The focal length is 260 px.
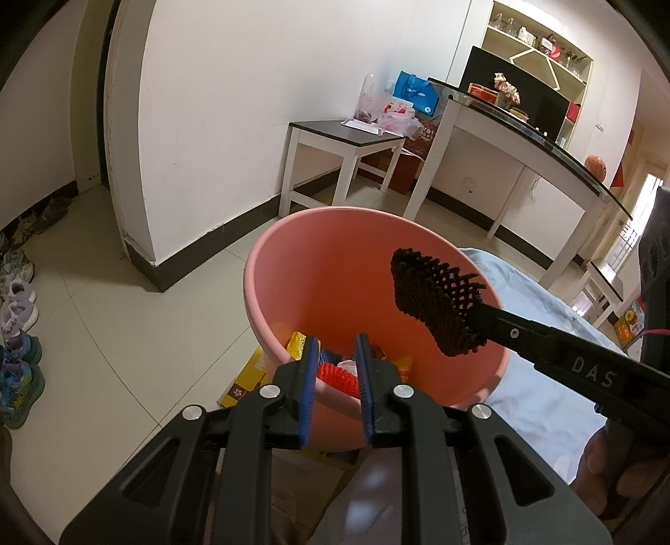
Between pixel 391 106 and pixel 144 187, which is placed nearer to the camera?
pixel 144 187

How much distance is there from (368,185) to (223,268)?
1.249 meters

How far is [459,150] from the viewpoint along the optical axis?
157.0cm

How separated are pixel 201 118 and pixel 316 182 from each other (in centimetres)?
90.7

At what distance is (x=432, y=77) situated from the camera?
52.62 inches

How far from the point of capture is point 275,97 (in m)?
0.728

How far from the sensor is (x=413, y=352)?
0.304 m

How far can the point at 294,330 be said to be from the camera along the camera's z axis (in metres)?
0.327

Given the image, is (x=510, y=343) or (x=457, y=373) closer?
(x=510, y=343)

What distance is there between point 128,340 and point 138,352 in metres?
0.058

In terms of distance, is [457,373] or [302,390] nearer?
[302,390]

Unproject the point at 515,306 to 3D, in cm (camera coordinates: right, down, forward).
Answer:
(23.3, 3.9, 27.7)

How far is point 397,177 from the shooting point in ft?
5.719

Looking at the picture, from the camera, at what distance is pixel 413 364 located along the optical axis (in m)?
0.299

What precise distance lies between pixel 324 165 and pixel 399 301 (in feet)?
4.593

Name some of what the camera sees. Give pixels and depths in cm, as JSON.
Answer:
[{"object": "white side table", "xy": [344, 138], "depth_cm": 85.7}, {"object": "pink bin", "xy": [335, 268], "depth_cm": 29.9}, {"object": "yellow box", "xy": [247, 377], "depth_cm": 33.5}, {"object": "long desk", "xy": [524, 138], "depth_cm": 53.3}]

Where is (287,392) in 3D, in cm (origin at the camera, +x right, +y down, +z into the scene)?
(-1.7, 4.1, 8.4)

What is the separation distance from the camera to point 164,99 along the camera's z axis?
0.391 meters
